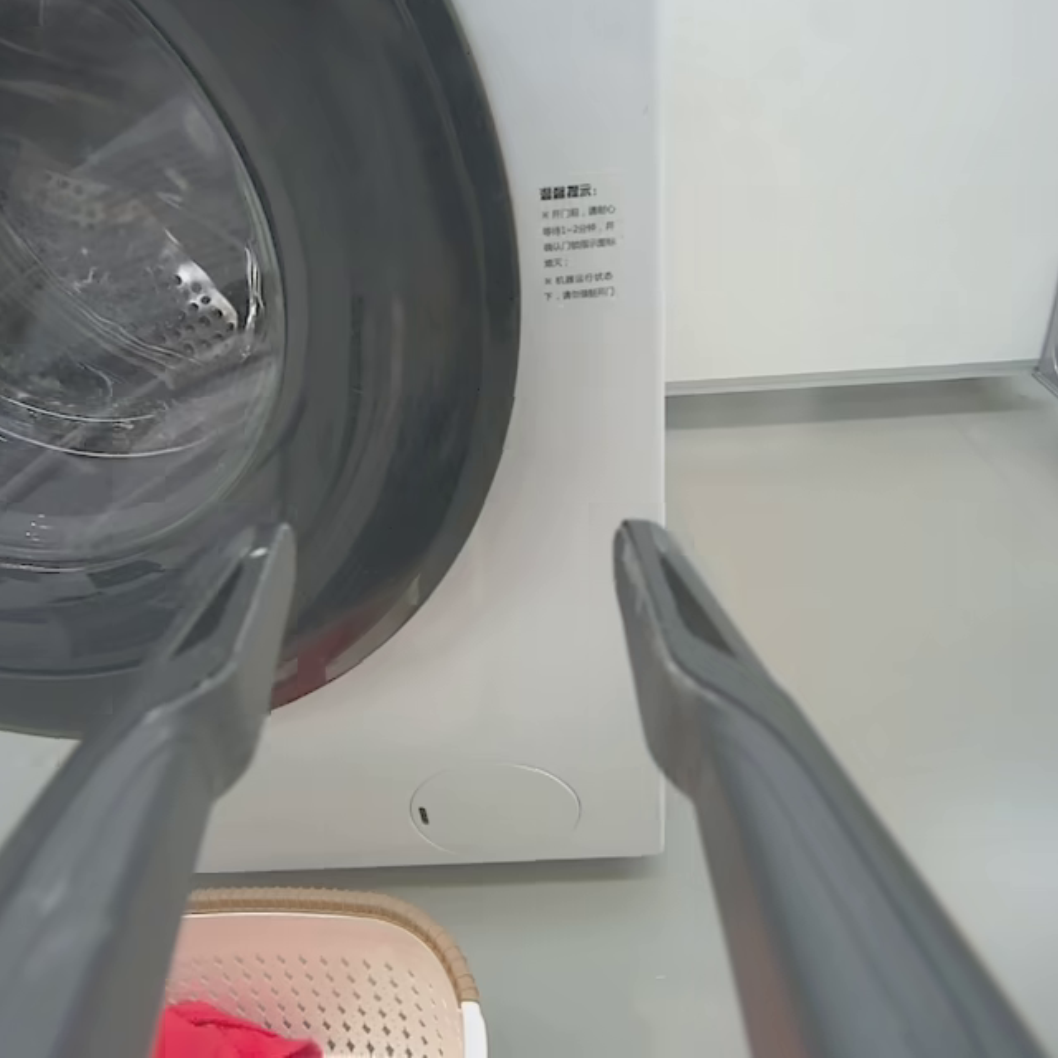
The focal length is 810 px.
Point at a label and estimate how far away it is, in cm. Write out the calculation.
Location: (582, 217)
Edges: (580, 177), (580, 306)
Size in pixels = 306 - 177 = 129 px
Real size ≈ 5.2 cm
Distance from the camera = focal length × real size / size in pixels = 810 × 5.2 / 129 = 32.7 cm
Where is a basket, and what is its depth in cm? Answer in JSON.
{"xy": [324, 964], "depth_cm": 46.7}
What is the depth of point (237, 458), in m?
0.400
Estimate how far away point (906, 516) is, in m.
0.887
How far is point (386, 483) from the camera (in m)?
0.379
